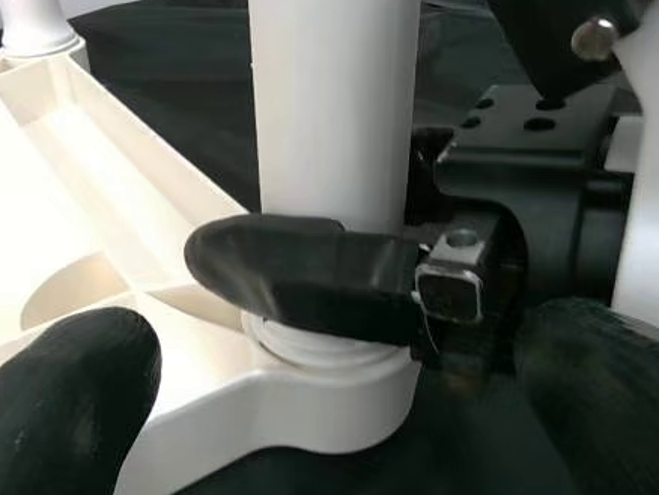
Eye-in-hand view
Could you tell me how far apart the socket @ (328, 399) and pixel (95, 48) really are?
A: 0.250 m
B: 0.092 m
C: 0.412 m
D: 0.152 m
C

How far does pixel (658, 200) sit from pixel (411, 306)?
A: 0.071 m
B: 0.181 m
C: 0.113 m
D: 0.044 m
D

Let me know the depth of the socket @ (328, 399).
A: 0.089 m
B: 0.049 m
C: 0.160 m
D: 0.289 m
C

